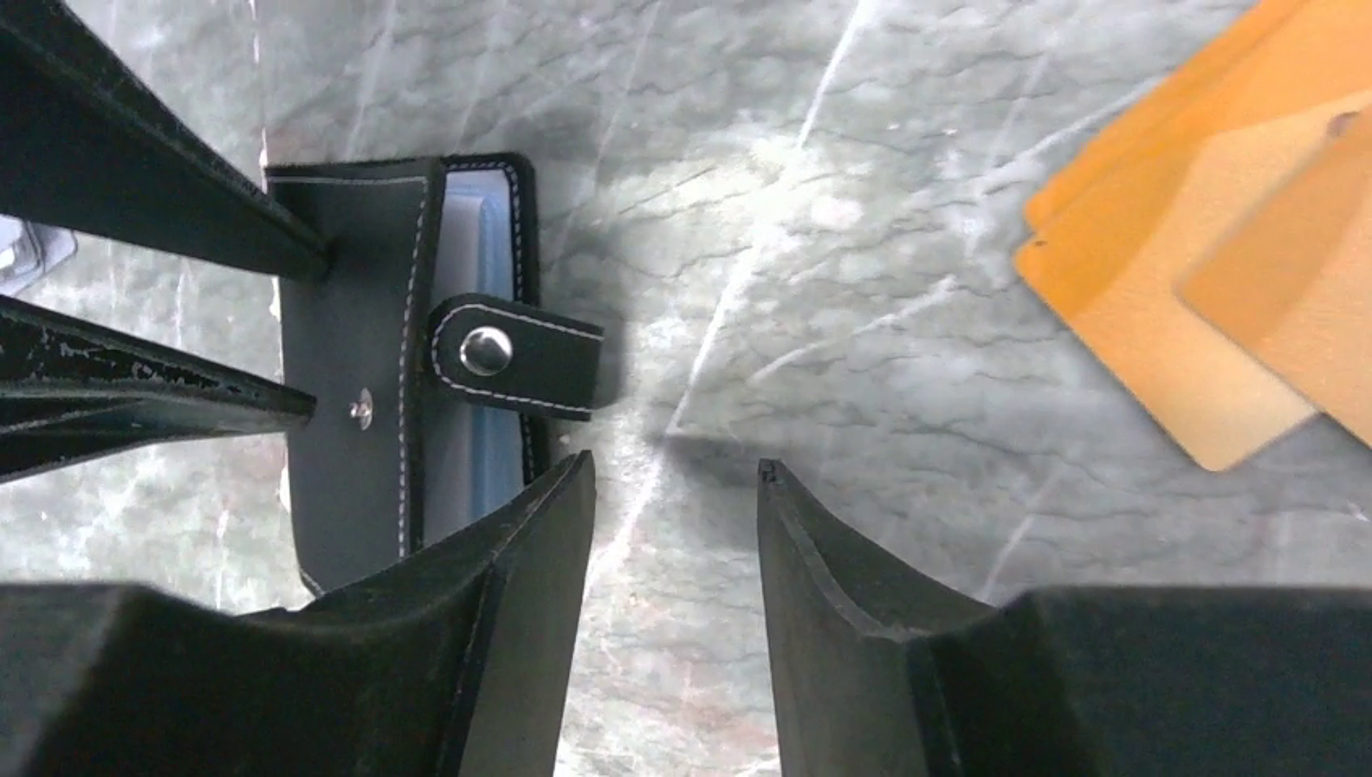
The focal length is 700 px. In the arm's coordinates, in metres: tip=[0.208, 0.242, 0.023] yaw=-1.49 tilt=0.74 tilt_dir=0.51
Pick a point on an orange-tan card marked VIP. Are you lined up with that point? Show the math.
Orange-tan card marked VIP: at (1278, 287)
Where the gripper would land if it went straight down: (696, 454)
Error right in the picture ~ 0.105 m
Error up in the picture ~ 0.041 m
Picture right, in the arm's axes = (cos(yaw), sin(yaw)) = (cos(-1.49), sin(-1.49)) = (0.081, -0.997)
Picture up, in the arm's axes = (-sin(yaw), cos(yaw)) = (0.997, 0.081)
Move = error right * picture right + error up * picture up = 0.105 * (0.081, -0.997) + 0.041 * (0.997, 0.081) = (0.049, -0.101) m
Goal = tip + move = (0.208, 0.242) + (0.049, -0.101) = (0.257, 0.141) m
Distance to move = sqrt(0.049**2 + (-0.101)**2) = 0.112 m
Lined up (within 0.02 m)? 0.112 >= 0.02, so no
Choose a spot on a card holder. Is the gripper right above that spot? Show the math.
Card holder: at (416, 452)
Where the gripper would land if it went straight down: (696, 454)
Error right in the picture ~ -0.043 m
Error up in the picture ~ 0.007 m
Picture right, in the arm's axes = (cos(yaw), sin(yaw)) = (cos(-1.49), sin(-1.49)) = (0.081, -0.997)
Picture up, in the arm's axes = (-sin(yaw), cos(yaw)) = (0.997, 0.081)
Move = error right * picture right + error up * picture up = -0.043 * (0.081, -0.997) + 0.007 * (0.997, 0.081) = (0.003, 0.043) m
Goal = tip + move = (0.208, 0.242) + (0.003, 0.043) = (0.211, 0.285) m
Distance to move = sqrt(0.003**2 + 0.043**2) = 0.043 m
Lined up (within 0.02 m)? 0.043 >= 0.02, so no
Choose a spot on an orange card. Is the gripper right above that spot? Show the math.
Orange card: at (1241, 47)
Where the gripper would land if it went straight down: (696, 454)
Error right in the picture ~ 0.095 m
Error up in the picture ~ 0.080 m
Picture right, in the arm's axes = (cos(yaw), sin(yaw)) = (cos(-1.49), sin(-1.49)) = (0.081, -0.997)
Picture up, in the arm's axes = (-sin(yaw), cos(yaw)) = (0.997, 0.081)
Move = error right * picture right + error up * picture up = 0.095 * (0.081, -0.997) + 0.080 * (0.997, 0.081) = (0.087, -0.088) m
Goal = tip + move = (0.208, 0.242) + (0.087, -0.088) = (0.295, 0.154) m
Distance to move = sqrt(0.087**2 + (-0.088)**2) = 0.124 m
Lined up (within 0.02 m)? 0.124 >= 0.02, so no
